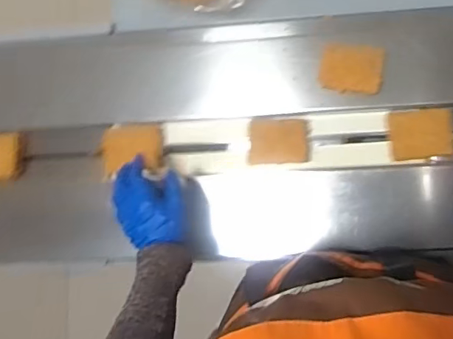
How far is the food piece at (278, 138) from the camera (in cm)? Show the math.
Edges: (248, 140), (309, 140)
True span ≈ 9.2 cm
Span in the image = 309 - 248 = 61 px
Focal length ≈ 480 px
Distance from the camera = focal length × true span / span in the image = 480 × 9.2 / 61 = 72.4 cm
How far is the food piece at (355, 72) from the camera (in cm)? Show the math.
Edges: (318, 69), (384, 69)
True span ≈ 9.4 cm
Span in the image = 384 - 318 = 66 px
Distance from the camera = focal length × true span / span in the image = 480 × 9.4 / 66 = 68.4 cm
